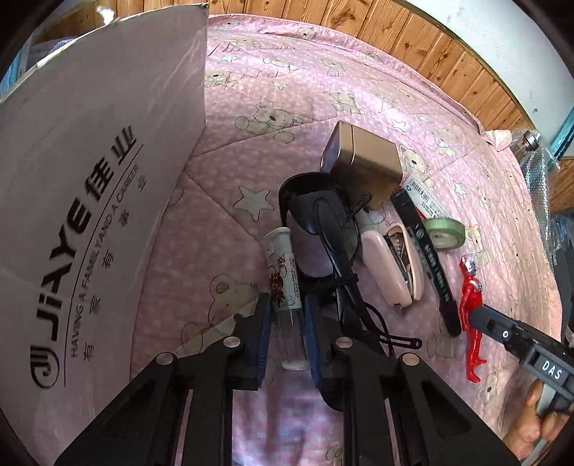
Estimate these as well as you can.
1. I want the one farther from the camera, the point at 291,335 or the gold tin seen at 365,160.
gold tin seen at 365,160
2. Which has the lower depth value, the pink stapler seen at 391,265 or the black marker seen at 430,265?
pink stapler
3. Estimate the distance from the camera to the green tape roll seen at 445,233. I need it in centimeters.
15.7
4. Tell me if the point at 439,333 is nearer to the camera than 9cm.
no
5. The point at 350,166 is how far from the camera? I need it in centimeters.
13.6
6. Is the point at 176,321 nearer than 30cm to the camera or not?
yes
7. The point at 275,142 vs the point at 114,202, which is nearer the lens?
point at 114,202
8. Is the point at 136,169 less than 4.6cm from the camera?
no
